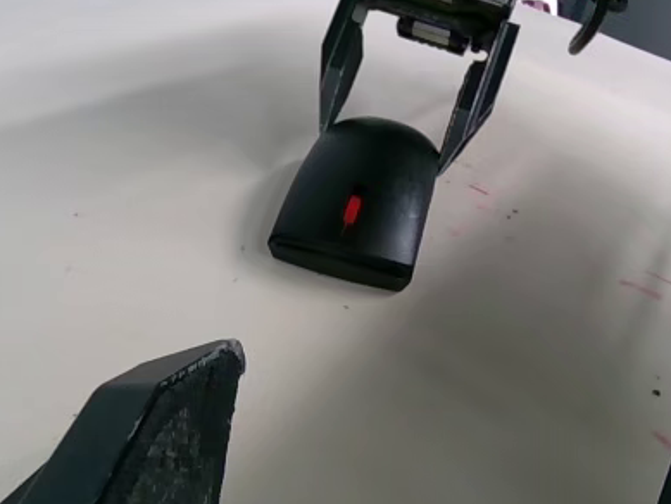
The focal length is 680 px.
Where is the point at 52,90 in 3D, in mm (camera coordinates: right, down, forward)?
(-141, -81, 361)

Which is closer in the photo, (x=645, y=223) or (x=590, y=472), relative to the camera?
(x=590, y=472)

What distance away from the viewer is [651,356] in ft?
0.858

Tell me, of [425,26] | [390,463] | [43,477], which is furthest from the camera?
[425,26]

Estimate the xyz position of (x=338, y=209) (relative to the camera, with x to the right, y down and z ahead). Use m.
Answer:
(0.003, -0.017, 0.278)

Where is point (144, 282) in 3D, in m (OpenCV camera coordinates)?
(-0.066, 0.011, 0.245)

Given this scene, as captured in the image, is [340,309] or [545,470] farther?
[340,309]

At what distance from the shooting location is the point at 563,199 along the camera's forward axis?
37.1 centimetres

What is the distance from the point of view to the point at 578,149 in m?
0.441

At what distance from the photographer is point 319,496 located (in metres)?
0.181

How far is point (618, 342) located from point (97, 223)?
0.212 metres

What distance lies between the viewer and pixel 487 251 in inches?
12.05

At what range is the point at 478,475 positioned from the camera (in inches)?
7.66

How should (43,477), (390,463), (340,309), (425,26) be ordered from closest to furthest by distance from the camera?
1. (43,477)
2. (390,463)
3. (340,309)
4. (425,26)

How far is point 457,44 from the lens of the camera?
34.3 cm

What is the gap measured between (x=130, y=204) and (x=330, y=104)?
110 mm

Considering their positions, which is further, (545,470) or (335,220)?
(335,220)

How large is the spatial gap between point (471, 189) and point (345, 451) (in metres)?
0.200

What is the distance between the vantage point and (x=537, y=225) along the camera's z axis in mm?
338

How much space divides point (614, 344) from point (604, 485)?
8.0cm

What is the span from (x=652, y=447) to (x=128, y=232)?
0.207m

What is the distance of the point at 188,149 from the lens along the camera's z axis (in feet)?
1.093

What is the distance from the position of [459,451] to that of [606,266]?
0.520 feet
